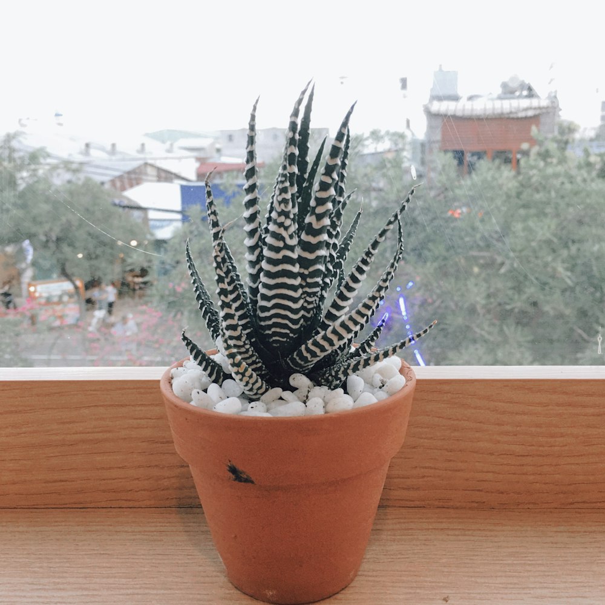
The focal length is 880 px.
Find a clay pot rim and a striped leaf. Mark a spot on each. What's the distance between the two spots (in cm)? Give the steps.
Clay pot rim: at (283, 419), depth ≈ 31.2 cm
Striped leaf: at (320, 224), depth ≈ 31.4 cm
Gap in the image plane ≈ 7.0 cm
Depth gap = 31.4 - 31.2 = 0.2 cm
Straight-line distance = √(gap in the image plane² + depth gap²) = √(7.0² + 0.2²) = 7.0 cm
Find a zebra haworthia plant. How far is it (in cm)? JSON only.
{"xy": [293, 271], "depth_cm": 31.6}
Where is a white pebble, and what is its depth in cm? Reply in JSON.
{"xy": [290, 409], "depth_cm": 32.2}
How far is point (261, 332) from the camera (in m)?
0.340
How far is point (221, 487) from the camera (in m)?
0.329
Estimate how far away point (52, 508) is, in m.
0.428
